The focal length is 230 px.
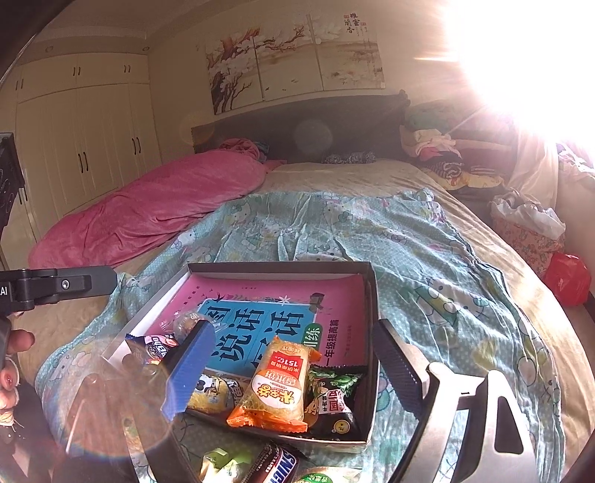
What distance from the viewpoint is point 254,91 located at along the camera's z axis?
1842mm

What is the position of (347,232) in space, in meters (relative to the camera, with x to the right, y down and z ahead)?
(0.113, -0.060, 0.481)

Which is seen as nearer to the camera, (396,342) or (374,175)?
(396,342)

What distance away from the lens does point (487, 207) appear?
103.5 cm

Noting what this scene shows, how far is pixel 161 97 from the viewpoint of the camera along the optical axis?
1.976 m

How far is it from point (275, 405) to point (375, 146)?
1960 millimetres

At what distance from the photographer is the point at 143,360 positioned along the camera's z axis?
0.592ft

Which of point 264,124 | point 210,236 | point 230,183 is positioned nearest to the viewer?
point 210,236

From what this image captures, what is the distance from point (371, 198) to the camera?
0.574m

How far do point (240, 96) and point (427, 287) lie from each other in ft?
8.231

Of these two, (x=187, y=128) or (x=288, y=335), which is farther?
(x=187, y=128)

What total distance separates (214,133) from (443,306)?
251.5 centimetres

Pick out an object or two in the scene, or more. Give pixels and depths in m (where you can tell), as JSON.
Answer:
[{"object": "shallow grey box", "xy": [279, 268], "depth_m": 0.330}, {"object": "dark green packet", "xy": [331, 394], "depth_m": 0.142}, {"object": "pink blanket", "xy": [149, 208], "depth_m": 0.616}, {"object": "red bag", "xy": [567, 279]}, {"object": "orange rice-cracker packet", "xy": [277, 383], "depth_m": 0.146}, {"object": "chocolate bar", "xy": [275, 464]}]

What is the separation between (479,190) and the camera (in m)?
1.074

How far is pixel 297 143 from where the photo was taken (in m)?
1.854

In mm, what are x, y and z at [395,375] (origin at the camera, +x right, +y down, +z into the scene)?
(42, 48, 80)

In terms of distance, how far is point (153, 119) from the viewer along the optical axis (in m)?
2.130

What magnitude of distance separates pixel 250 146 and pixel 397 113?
128.5cm
